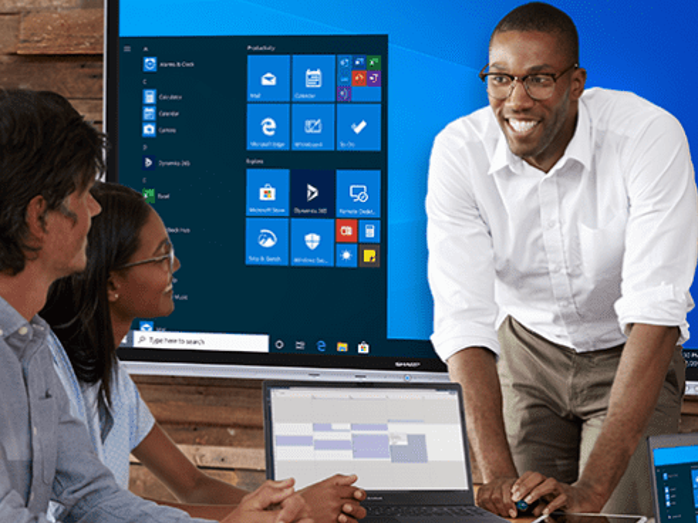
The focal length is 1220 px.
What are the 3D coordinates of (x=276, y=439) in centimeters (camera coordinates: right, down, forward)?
(-13, 33, 228)

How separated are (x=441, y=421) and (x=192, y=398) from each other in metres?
1.71

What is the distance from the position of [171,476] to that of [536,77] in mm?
1275

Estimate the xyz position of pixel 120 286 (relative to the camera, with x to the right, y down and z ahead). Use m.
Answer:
(-0.47, 0.05, 2.58)

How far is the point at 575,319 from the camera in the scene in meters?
3.02

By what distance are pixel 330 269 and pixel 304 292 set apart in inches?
4.1

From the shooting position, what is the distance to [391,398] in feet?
7.50

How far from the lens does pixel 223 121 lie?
3716 mm

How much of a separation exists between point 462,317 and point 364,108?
37.0 inches

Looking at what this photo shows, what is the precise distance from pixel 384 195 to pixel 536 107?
29.8 inches

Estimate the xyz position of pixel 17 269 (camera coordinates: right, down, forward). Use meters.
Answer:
(-0.51, 0.01, 1.93)

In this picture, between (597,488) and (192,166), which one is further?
(192,166)

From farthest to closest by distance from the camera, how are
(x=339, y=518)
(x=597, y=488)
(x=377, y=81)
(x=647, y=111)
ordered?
(x=377, y=81) > (x=647, y=111) > (x=597, y=488) > (x=339, y=518)

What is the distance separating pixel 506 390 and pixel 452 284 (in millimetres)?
330

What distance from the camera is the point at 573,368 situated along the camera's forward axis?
298cm

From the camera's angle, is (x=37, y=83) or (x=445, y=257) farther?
(x=37, y=83)

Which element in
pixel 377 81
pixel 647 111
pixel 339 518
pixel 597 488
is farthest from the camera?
pixel 377 81

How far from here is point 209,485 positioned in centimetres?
268

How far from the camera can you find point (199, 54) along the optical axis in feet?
12.3

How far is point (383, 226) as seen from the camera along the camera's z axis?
359 cm

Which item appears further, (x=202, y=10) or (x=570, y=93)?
(x=202, y=10)

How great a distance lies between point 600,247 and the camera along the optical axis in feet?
9.81

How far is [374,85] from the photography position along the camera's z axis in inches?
142
